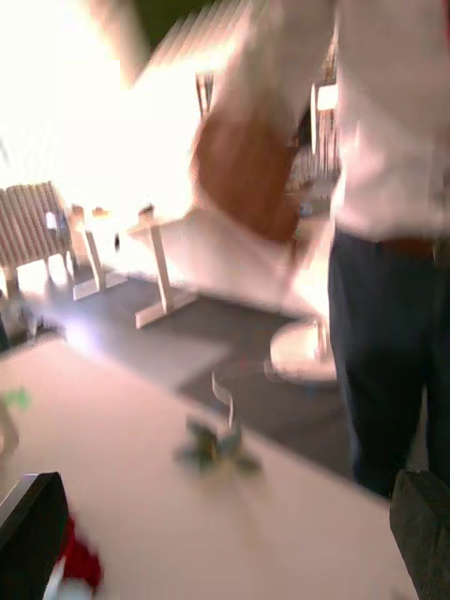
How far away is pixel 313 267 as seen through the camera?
2213 millimetres

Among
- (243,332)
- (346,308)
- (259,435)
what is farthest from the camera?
(243,332)

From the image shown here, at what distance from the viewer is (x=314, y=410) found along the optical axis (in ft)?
5.470

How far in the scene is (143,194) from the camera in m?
3.090

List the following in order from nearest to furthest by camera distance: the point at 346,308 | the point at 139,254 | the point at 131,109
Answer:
1. the point at 346,308
2. the point at 131,109
3. the point at 139,254

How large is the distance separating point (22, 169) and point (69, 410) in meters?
4.177

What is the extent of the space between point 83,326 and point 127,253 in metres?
1.050

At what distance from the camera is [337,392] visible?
1.759 meters

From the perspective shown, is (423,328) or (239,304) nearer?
(423,328)

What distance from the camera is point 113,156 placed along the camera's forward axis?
3.169 m

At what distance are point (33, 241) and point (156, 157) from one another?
2202 mm

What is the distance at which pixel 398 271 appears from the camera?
0.565 metres

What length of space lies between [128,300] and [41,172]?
2.073 metres

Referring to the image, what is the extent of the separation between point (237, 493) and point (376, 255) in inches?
15.73

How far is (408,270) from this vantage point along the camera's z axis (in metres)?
0.561

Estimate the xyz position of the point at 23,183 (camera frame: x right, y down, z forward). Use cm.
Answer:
(-217.5, -130.8, 404.6)

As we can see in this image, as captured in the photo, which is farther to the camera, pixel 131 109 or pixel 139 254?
pixel 139 254

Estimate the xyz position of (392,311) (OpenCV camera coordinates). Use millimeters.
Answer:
(280, 17, 597)

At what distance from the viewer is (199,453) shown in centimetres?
53.4

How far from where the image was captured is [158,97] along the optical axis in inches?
100.25

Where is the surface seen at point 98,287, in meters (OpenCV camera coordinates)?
(-1.186, -0.137, 3.595)

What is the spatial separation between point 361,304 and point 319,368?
130.8cm
